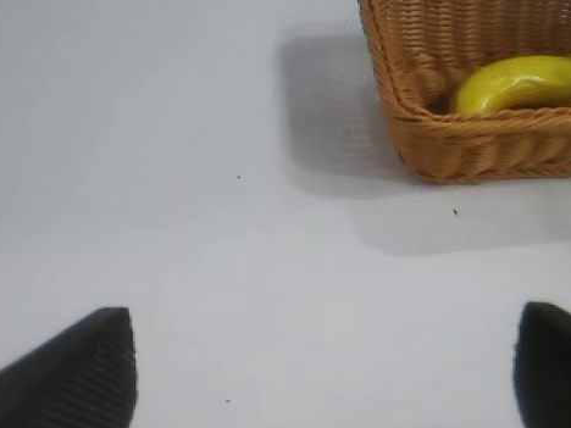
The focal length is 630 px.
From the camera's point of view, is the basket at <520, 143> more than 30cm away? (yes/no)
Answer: Yes.
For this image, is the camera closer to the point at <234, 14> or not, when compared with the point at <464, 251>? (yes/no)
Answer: No.
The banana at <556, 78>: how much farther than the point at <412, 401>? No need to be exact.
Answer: ~10cm.
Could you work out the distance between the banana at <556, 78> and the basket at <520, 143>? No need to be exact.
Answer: ~9cm.
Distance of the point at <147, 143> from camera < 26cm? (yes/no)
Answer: No.
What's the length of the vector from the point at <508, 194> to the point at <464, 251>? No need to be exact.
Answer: ~6cm.
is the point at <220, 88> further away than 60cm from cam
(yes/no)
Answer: No.
